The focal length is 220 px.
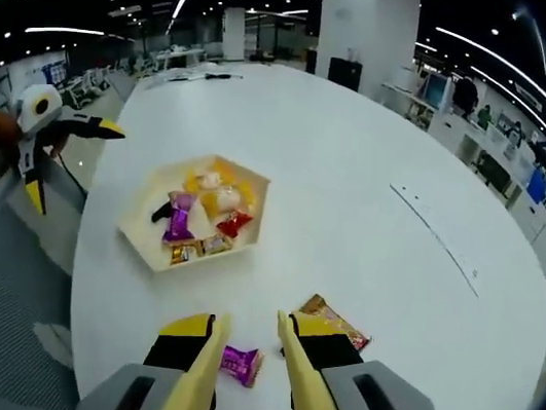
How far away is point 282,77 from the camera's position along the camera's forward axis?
1131 millimetres

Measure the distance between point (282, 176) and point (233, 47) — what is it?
20.427ft

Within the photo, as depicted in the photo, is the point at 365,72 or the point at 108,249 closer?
the point at 108,249

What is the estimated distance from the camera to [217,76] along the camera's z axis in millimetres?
1016

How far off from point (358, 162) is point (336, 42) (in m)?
2.917

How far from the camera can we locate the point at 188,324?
8.2 centimetres

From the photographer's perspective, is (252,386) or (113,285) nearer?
(252,386)

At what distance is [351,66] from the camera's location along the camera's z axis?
7.066 ft

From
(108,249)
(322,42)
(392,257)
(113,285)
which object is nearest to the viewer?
(113,285)

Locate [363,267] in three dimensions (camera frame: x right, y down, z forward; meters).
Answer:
(0.120, 0.080, 0.261)

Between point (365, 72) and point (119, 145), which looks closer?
point (119, 145)

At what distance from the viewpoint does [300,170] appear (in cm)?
40.4

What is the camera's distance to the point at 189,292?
0.701 feet

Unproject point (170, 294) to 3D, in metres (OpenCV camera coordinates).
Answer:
(-0.114, 0.099, 0.208)

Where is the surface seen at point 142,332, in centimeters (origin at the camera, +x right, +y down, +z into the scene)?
(-13.5, 13.3, 16.9)

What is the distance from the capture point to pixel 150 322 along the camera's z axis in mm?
180

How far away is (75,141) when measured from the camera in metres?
2.465

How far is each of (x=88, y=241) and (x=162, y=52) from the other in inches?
249.74

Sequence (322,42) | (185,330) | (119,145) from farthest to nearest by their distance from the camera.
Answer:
(322,42) → (119,145) → (185,330)

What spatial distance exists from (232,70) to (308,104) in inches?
32.62

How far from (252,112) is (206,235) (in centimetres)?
47.2

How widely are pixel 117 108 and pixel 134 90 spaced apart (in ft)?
11.221

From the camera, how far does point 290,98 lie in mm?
774
